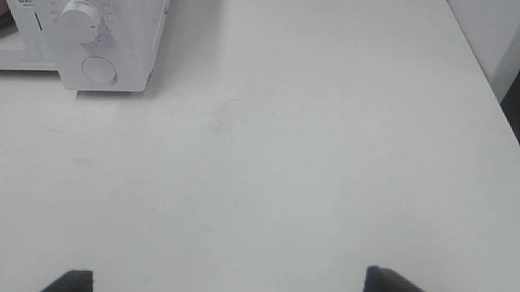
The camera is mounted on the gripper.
### Judging by the image, how wide do you think the round button at (97,68) is, in centimetres? Round it.
4

### So how far away from us is the round button at (97,68) in this picture, in centimetres? Round it.
50

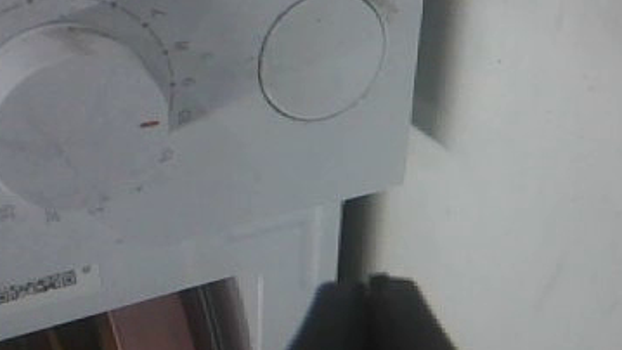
### So how far away from us is the round button at (324,47) in this picture, in centimetres? Round it.
22

